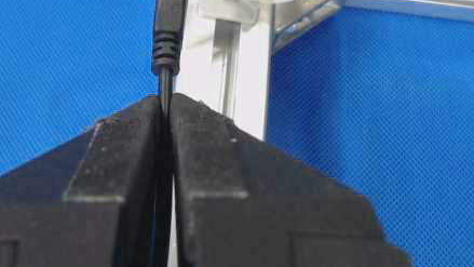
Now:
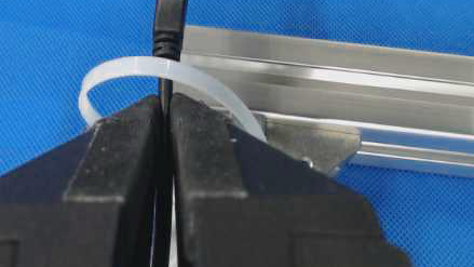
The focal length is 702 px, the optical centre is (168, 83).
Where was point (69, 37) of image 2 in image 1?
out of view
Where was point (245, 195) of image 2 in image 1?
on the gripper
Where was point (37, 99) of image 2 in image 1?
out of view
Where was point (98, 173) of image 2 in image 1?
on the gripper
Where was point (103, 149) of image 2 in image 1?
on the gripper
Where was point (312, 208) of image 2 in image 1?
on the gripper
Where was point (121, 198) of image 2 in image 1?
on the gripper
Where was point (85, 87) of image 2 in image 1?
out of view
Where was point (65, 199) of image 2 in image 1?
on the gripper
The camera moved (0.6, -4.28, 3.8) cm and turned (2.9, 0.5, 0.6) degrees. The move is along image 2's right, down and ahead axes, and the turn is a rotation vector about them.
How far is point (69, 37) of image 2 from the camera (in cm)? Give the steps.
Same point in image 1: out of view, so can't triangulate
Estimated depth ≈ 25.1 cm
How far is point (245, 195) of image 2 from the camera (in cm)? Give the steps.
Same point in image 1: it moves with the camera, so can't triangulate
Estimated depth ≈ 9.5 cm
